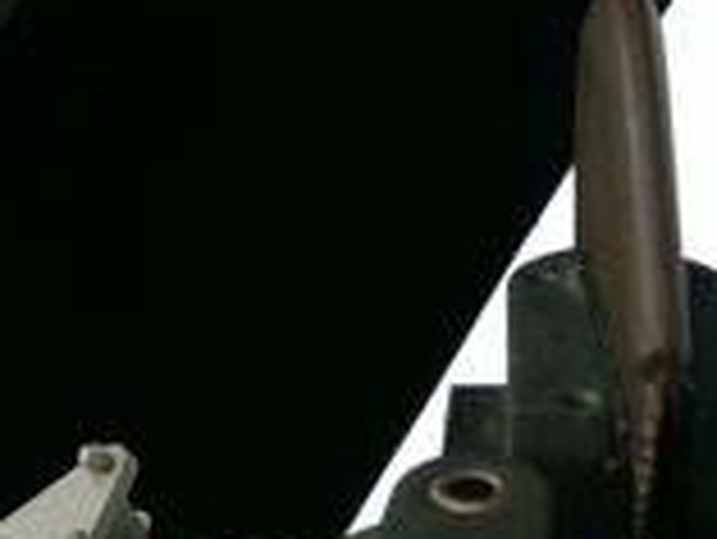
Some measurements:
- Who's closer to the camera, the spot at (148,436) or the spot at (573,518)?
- The spot at (573,518)
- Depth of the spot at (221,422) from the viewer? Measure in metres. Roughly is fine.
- 1.3 meters
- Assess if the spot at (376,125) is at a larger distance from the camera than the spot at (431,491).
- Yes
